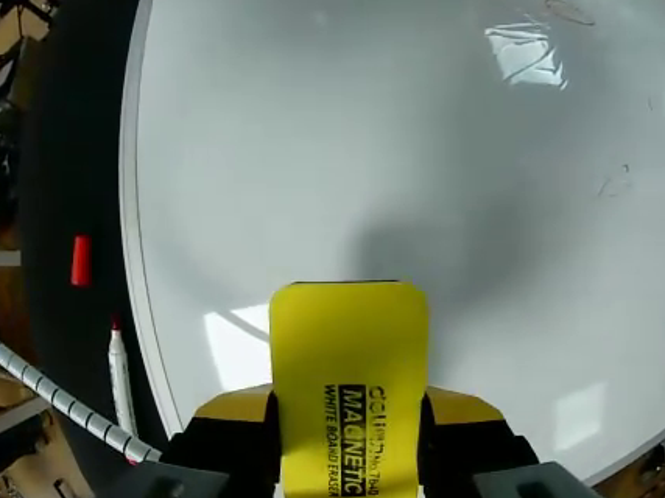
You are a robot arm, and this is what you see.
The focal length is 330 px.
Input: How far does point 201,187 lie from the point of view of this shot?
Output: approximately 19.5 cm
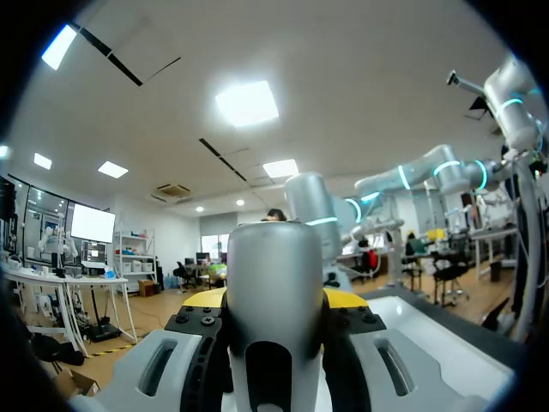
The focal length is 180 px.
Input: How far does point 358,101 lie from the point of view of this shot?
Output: approximately 180.4 cm
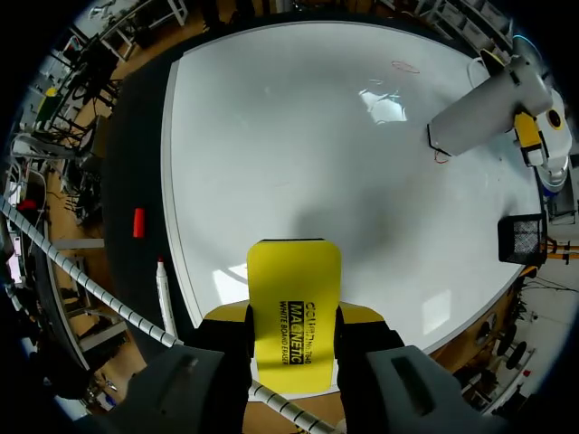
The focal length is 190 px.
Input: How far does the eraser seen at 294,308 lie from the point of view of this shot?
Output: approximately 9.2 cm
